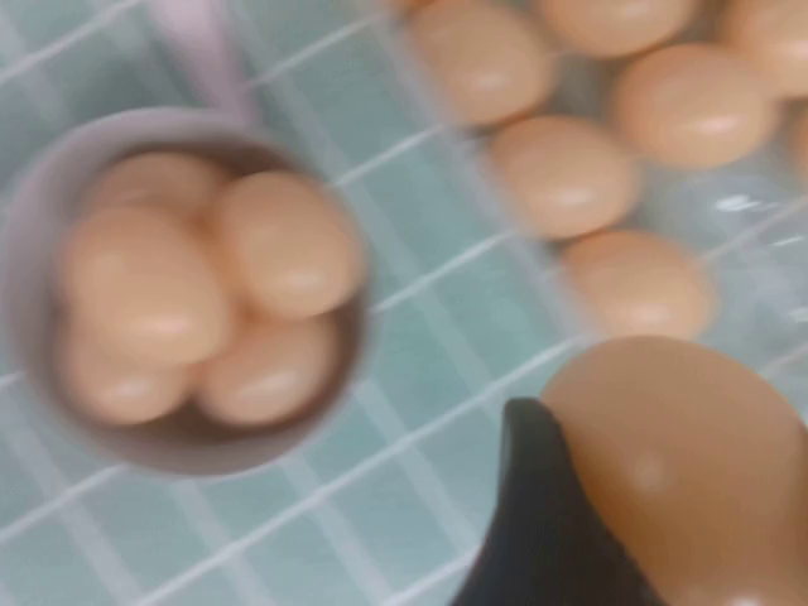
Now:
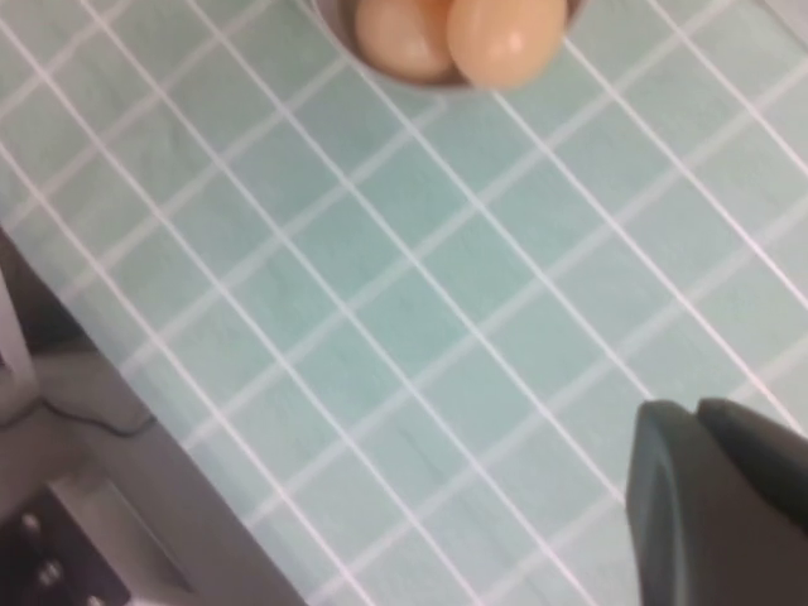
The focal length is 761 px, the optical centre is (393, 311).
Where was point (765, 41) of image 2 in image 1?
hidden
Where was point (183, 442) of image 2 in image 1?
out of view
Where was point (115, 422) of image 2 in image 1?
out of view
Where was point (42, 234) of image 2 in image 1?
out of view
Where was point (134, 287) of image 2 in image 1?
out of view
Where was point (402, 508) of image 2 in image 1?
out of view
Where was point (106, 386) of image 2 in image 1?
out of view
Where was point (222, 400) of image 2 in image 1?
out of view
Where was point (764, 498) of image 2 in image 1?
on the gripper
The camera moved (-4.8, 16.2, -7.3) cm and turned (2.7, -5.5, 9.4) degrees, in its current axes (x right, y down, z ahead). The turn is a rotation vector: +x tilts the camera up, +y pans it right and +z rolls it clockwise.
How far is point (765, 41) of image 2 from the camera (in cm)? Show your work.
Match in image 1: hidden, so can't triangulate
Estimated depth ≈ 34.7 cm
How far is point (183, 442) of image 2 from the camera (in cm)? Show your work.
Match in image 1: out of view, so can't triangulate
Estimated depth ≈ 36.0 cm
